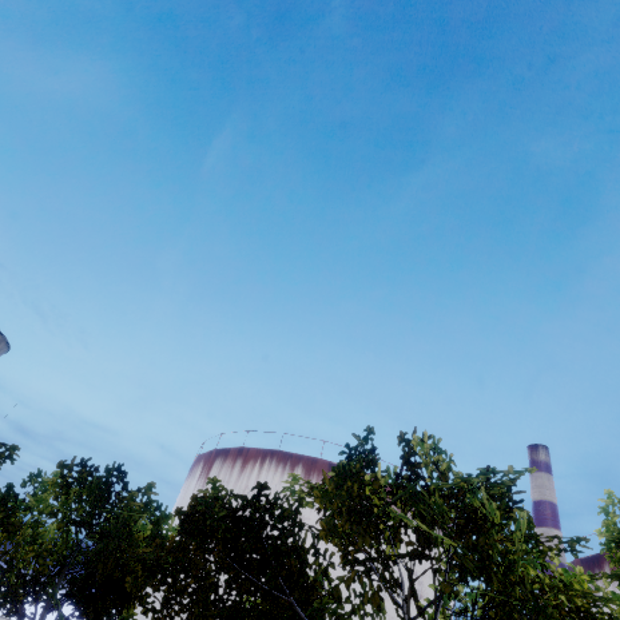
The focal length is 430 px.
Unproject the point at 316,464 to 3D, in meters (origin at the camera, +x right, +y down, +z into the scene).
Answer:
(0.98, 25.50, 71.15)

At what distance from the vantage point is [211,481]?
924 cm

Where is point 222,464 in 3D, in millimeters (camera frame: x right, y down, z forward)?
(-15482, 27521, 76848)

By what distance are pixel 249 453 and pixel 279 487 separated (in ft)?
28.8

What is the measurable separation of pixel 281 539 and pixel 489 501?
13.6 ft

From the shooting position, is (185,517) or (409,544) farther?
(185,517)

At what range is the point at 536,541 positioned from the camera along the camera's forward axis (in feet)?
27.7

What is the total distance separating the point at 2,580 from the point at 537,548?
15.1 m

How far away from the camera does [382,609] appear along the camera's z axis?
37.2 feet

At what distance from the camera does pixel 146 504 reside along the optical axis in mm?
14646

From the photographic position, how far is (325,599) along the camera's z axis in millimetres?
7495

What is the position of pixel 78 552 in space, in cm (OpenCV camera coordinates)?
(-810, 851, 1532)

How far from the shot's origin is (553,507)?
60657 millimetres

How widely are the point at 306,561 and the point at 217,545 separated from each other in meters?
2.13

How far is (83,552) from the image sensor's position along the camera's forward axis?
15.4 metres

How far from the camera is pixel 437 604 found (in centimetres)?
820

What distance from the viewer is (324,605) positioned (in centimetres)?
753

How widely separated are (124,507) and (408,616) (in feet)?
31.5

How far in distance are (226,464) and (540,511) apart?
49292 mm
